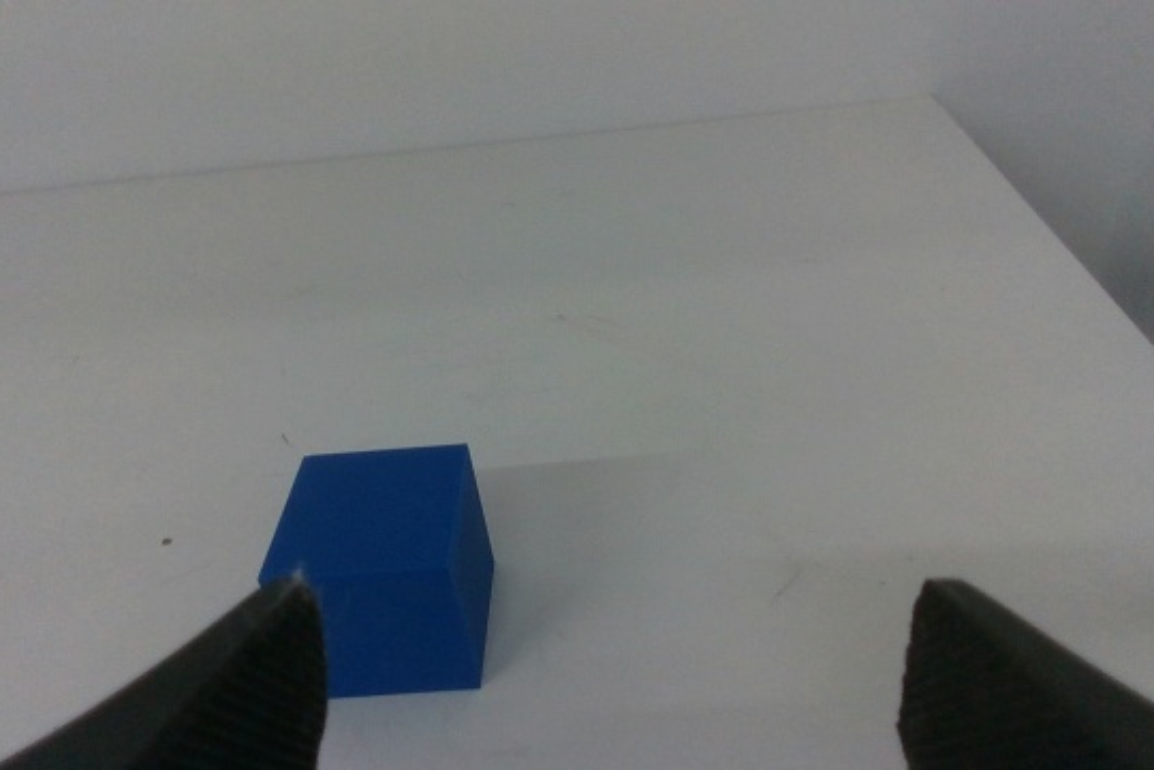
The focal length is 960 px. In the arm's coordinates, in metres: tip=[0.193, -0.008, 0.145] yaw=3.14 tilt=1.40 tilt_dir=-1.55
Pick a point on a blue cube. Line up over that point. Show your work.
Blue cube: pixel (383, 537)
Where the gripper would land: below the picture
Offset right in the picture ≈ -0.064 m
Offset up in the picture ≈ 0.115 m
Picture right, in the arm's axes = (cos(yaw), sin(yaw)) = (cos(3.14), sin(3.14)) = (-1.000, 0.002)
Picture up, in the arm's axes = (-sin(yaw), cos(yaw)) = (-0.002, -1.000)
Move = offset right * picture right + offset up * picture up = -0.064 * (-1.000, 0.002) + 0.115 * (-0.002, -1.000) = (0.064, -0.115) m
Target = tip + move = (0.193, -0.008) + (0.064, -0.115) = (0.257, -0.123) m
Distance to move = sqrt(0.064^2 + (-0.115)^2) = 0.132 m
Lined up before the move (within 0.02 m)? 0.132 >= 0.02, so no
